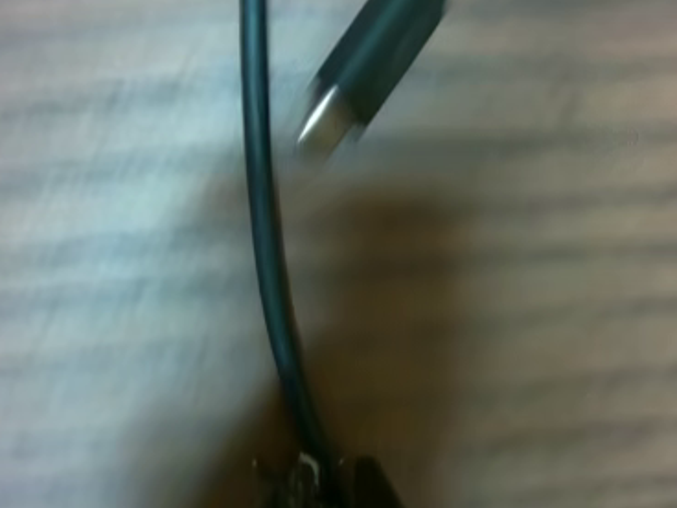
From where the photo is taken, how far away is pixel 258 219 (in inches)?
3.75

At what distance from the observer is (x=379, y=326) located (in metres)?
0.10

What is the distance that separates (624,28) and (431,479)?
8.3 cm

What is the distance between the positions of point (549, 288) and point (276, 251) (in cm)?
4.6

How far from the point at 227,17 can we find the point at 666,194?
0.258ft

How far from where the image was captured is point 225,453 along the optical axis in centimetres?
9.8

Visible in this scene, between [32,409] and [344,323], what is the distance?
0.170 ft

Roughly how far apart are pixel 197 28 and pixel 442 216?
0.05 metres

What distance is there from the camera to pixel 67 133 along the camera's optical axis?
3.64 inches

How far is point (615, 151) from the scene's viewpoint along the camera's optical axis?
3.94 inches

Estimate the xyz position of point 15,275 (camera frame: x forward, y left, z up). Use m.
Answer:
(0.093, 0.050, -0.003)

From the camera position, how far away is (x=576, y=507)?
104 millimetres

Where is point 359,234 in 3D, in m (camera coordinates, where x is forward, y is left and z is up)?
(0.097, -0.003, 0.003)

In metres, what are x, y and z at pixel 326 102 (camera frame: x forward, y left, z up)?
(0.096, 0.002, 0.024)

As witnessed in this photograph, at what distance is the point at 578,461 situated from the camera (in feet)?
0.34

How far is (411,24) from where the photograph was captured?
9.6 centimetres

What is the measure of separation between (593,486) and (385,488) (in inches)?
1.88

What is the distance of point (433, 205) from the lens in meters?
0.10
